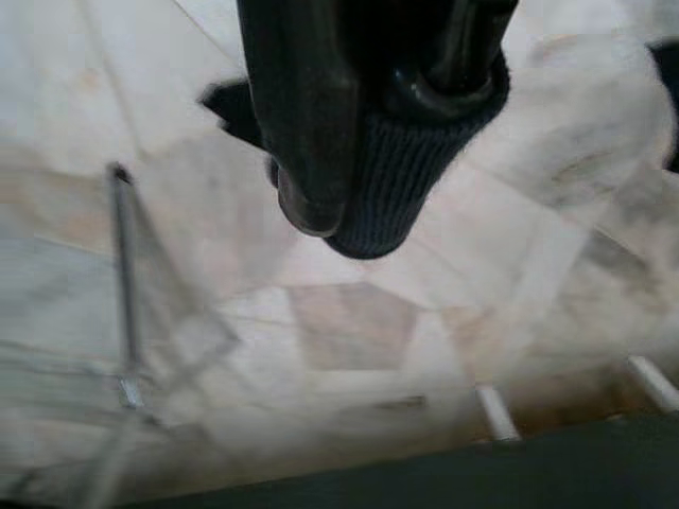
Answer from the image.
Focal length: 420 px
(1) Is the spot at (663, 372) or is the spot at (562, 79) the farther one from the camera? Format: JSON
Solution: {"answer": "spot at (663, 372)"}
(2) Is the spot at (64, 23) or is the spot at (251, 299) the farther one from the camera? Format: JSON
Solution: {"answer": "spot at (251, 299)"}
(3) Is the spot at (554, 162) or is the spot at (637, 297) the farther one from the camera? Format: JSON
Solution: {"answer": "spot at (637, 297)"}
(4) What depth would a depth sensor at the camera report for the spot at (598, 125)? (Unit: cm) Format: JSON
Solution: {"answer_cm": 74.6}
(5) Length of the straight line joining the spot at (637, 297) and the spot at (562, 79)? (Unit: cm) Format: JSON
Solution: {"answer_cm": 55.6}
